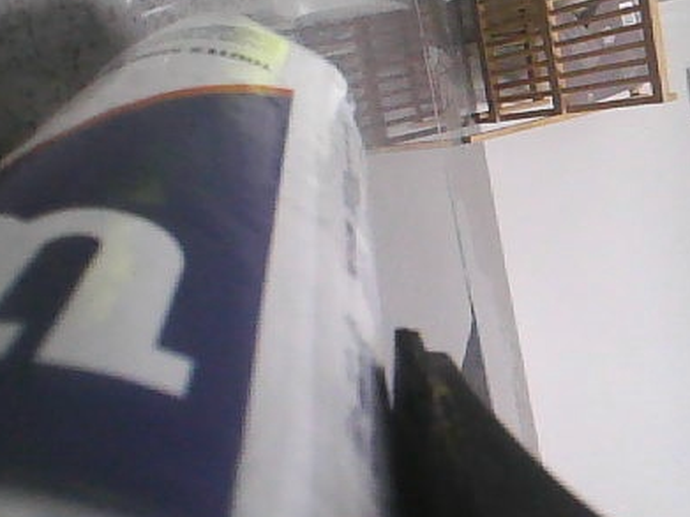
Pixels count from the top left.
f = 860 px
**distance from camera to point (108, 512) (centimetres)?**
~7.3 cm.

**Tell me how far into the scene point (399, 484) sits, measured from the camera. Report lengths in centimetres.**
~10.3 cm.

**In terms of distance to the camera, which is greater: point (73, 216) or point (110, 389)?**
Point (73, 216).

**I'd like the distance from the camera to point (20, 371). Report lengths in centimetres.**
~8.3 cm.

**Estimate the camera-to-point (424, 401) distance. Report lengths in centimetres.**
~10.5 cm.

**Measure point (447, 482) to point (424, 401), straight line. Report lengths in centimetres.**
~1.8 cm.

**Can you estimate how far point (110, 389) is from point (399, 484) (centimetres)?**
~3.8 cm.

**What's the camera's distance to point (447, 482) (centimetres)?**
~8.9 cm.

